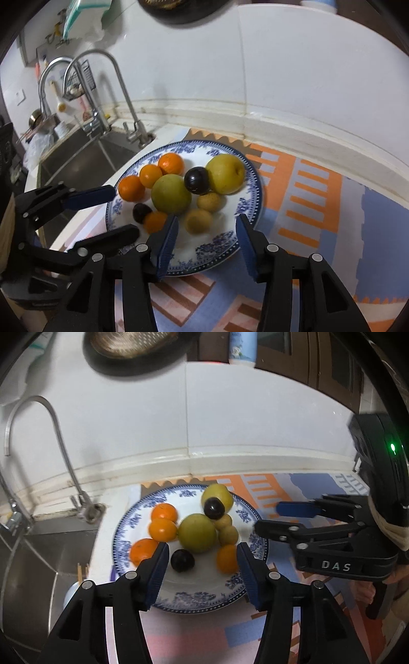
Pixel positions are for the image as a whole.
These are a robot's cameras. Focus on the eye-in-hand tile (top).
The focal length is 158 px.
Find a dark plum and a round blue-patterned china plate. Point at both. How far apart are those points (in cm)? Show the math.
Dark plum: pixel (197, 180), depth ≈ 16.3 cm
Round blue-patterned china plate: pixel (252, 201), depth ≈ 17.2 cm
Difference across the image ≈ 6.6 cm
Depth difference = 17.2 - 16.3 = 0.9 cm
Distance = √(difference across the image² + depth difference²) = √(6.6² + 0.9²) = 6.7 cm
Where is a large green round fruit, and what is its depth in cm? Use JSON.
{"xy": [170, 194], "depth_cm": 16.3}
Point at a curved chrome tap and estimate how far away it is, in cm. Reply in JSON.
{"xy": [120, 79], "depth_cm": 23.6}
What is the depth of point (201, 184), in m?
0.163
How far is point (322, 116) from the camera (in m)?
0.183
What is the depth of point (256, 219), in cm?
15.4
